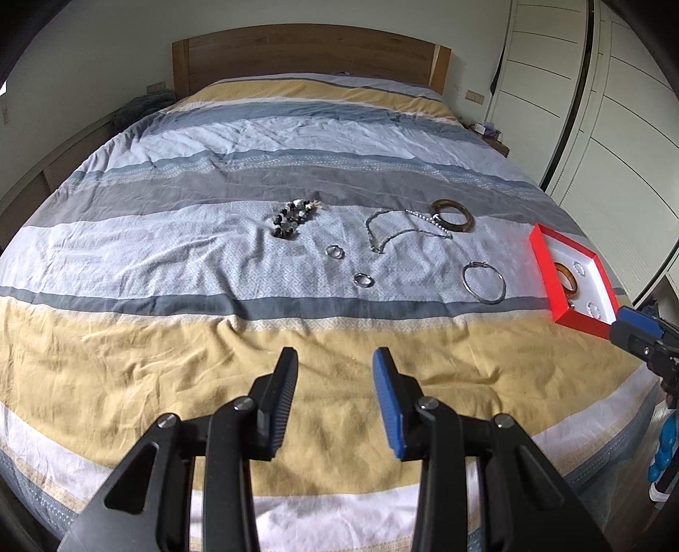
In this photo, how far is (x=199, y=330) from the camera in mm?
228

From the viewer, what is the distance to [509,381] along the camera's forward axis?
224mm

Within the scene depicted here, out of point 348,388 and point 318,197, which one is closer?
point 348,388

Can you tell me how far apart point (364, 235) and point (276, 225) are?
119 millimetres

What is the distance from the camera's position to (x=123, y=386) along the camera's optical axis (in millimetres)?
174

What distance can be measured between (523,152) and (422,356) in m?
1.850

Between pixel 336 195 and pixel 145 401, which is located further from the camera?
pixel 336 195

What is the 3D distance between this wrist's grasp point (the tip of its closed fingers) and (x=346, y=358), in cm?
10.3

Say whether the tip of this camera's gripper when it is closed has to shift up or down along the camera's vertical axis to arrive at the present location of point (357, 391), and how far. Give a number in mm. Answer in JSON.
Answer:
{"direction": "down", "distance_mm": 53}

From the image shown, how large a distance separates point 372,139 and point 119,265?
0.668 m

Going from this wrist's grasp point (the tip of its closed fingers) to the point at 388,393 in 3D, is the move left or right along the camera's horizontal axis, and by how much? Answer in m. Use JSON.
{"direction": "right", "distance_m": 0.019}

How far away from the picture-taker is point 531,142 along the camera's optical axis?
1163mm

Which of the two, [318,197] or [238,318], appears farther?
[318,197]

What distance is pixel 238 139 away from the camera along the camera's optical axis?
1.921 feet

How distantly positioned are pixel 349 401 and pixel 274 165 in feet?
1.480

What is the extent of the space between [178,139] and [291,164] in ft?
1.501

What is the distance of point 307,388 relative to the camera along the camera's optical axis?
0.659ft

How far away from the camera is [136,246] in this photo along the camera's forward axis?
0.292 metres

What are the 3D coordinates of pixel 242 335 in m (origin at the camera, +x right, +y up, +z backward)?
(-0.088, -0.047, -0.231)

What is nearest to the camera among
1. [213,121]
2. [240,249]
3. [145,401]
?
[145,401]

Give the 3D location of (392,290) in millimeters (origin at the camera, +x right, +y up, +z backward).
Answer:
(63, -5, -291)

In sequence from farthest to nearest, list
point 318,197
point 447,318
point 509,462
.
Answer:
point 318,197
point 447,318
point 509,462

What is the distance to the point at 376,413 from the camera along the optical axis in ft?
0.629

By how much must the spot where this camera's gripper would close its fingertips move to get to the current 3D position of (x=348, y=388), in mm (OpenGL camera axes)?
(11, -50, -74)

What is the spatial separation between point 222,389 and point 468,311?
0.274m

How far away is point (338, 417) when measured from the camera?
0.188 meters

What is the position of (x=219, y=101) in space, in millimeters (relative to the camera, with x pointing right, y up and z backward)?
(-573, 903, -944)
